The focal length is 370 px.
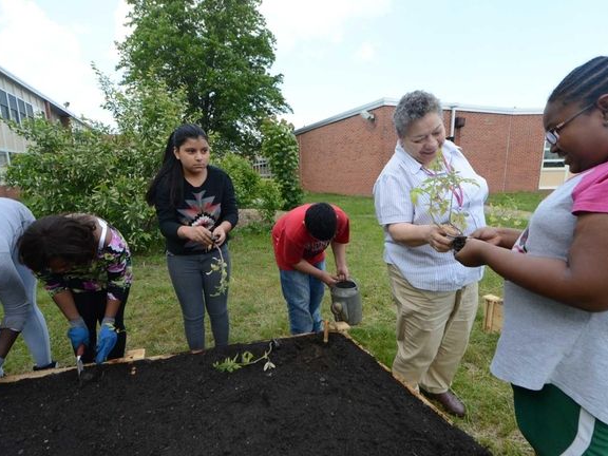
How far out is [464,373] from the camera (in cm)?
273

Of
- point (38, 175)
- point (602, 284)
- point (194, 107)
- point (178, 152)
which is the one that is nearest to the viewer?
point (602, 284)

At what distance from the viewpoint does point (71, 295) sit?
2.18m

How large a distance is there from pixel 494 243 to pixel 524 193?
52.0 feet

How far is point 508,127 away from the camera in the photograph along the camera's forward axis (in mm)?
14907

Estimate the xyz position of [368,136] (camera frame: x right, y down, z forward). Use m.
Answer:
(2.43, -3.44, 14.10)

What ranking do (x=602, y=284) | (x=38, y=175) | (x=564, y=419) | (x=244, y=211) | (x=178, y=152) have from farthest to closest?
(x=244, y=211) → (x=38, y=175) → (x=178, y=152) → (x=564, y=419) → (x=602, y=284)

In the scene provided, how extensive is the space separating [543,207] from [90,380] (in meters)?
2.21

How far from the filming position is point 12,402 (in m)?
1.82

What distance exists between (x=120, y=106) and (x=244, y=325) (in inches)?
193

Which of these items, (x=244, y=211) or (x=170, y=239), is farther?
(x=244, y=211)

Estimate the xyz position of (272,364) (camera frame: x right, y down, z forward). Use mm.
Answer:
(-172, 747, 2030)

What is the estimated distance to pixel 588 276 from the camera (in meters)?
0.78

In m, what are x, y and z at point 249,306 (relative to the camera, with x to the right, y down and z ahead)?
(-0.60, 0.85, 4.03)

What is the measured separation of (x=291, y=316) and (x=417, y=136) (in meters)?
1.65

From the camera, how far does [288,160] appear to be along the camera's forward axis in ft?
26.6

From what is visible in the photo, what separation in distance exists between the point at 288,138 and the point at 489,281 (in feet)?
16.0

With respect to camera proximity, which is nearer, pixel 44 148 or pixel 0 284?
pixel 0 284

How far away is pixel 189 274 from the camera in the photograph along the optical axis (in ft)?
7.81

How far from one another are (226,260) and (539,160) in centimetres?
1701

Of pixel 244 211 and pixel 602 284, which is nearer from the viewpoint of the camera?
pixel 602 284

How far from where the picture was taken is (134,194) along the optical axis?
5.67 metres

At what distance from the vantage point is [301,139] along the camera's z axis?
64.5 feet
